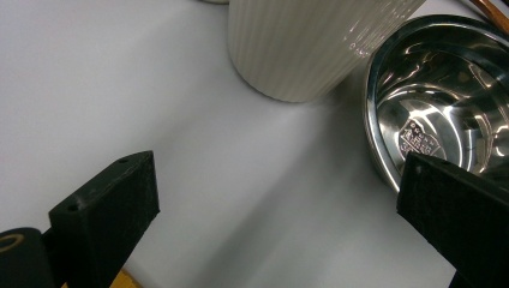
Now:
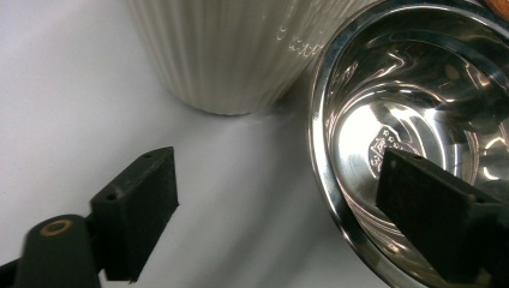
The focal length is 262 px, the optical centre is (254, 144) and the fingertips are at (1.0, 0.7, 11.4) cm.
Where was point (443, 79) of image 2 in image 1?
[457, 82]
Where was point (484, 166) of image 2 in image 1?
[496, 146]
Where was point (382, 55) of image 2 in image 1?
[412, 62]
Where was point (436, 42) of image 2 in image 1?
[456, 53]
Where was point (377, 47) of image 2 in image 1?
[410, 54]
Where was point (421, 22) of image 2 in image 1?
[444, 36]
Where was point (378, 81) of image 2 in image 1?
[407, 82]
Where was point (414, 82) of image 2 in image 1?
[437, 84]
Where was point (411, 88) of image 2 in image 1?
[434, 89]
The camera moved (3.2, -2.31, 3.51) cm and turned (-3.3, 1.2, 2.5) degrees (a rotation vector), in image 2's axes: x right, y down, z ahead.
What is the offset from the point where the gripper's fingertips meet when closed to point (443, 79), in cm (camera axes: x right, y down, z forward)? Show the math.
Match in image 1: (457, 82)
Lens distortion: small
Without the rotation = (457, 82) rotated by (3.3, -1.2, -2.5) degrees = (448, 58)
Parallax in y = 58 − 79 = -21 px
Pixels from centre = 58 − 144 = -86 px
Depth = (focal length × move down − pixels from centre × move ahead) ÷ parallax = (262 × (-2.31) − (-86) × 3.51) ÷ (-21) = (-605.22 − (-301.86)) ÷ (-21) = -303.36 ÷ (-21) = 14.4 cm
Right of the camera = (x − centre x) × depth ÷ focal length = (443 − 254) × 14.4 ÷ 262 = 10.4 cm
Down from the camera = (y − centre y) × depth ÷ focal length = (79 − 144) × 14.4 ÷ 262 = -3.6 cm
Offset = (right, down, depth) − fingertips = (10.4, -3.6, 14.4) − (1.0, 0.7, 11.4) = (9.4, -4.3, 3.0) cm
If I closed now, would that point be between the fingertips? no
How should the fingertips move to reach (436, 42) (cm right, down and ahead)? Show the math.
Match in image 1: (456, 53)
Lens distortion: small, but the parallax is too slight for a reliable depth
Depth by eye ≈ 12.9 cm
Right of the camera ≈ 9.1 cm
Down from the camera ≈ -5.1 cm
Offset = (right, down, depth) − fingertips = (9.1, -5.1, 12.9) − (1.0, 0.7, 11.4) = (8.1, -5.8, 1.5) cm
If I closed now, would that point be between the fingertips? no
